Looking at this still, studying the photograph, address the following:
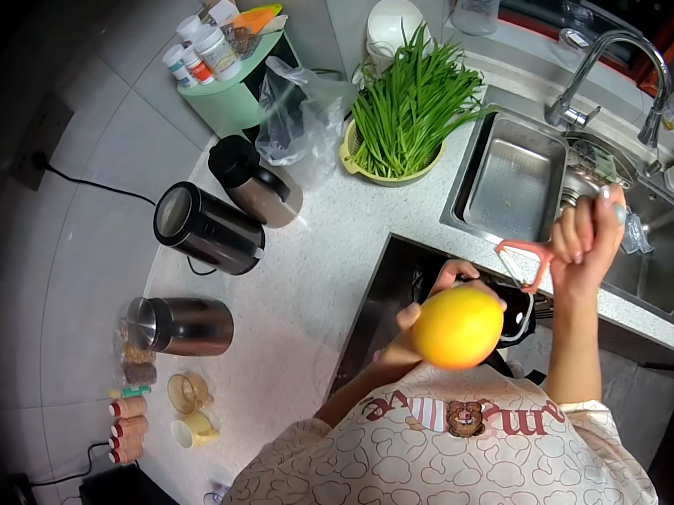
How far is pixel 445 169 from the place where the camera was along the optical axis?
0.69 m

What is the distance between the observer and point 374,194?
71.5 centimetres

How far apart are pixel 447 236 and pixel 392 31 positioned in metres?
0.59

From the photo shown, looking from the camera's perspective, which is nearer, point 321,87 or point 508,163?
point 321,87

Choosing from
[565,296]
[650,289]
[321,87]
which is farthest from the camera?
[650,289]

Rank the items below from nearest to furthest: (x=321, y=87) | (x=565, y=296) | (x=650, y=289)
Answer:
(x=565, y=296) < (x=321, y=87) < (x=650, y=289)

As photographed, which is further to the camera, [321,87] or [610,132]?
[610,132]

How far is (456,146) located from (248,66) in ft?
1.73

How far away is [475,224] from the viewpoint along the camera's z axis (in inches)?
25.36

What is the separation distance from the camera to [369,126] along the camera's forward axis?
0.66m

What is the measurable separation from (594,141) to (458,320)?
2.728 feet

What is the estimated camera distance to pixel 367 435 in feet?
0.75

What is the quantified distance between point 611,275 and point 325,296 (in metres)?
0.94

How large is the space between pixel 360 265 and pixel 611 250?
52.4cm

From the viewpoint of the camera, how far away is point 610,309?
510 millimetres

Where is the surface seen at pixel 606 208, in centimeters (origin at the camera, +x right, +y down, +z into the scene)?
(21.8, -4.2, 17.9)

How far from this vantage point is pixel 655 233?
61.7 centimetres

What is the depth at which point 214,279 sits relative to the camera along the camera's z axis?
770 mm

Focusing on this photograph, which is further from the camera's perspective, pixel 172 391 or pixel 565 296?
pixel 172 391

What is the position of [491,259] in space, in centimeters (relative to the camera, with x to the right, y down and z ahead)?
(33.8, 1.3, 61.8)

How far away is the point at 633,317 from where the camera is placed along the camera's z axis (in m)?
0.48

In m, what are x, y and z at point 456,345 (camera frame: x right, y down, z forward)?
(0.104, 0.082, 0.247)

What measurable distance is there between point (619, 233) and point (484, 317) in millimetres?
155
